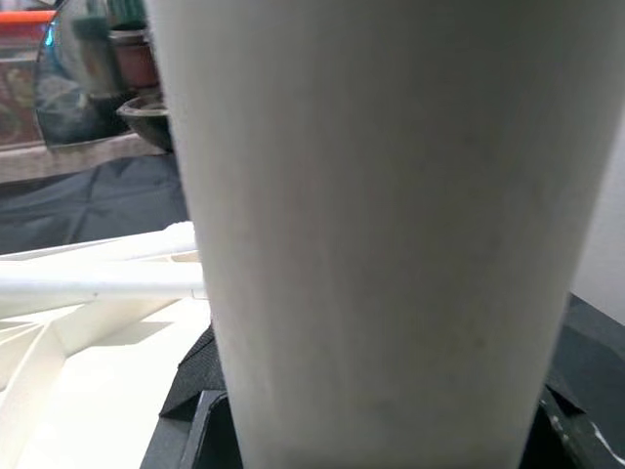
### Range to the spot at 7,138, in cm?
83.0 cm

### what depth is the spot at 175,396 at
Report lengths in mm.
66 mm

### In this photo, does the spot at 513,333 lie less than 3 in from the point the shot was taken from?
Yes

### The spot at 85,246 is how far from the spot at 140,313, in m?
0.090 m

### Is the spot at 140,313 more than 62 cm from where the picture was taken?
No

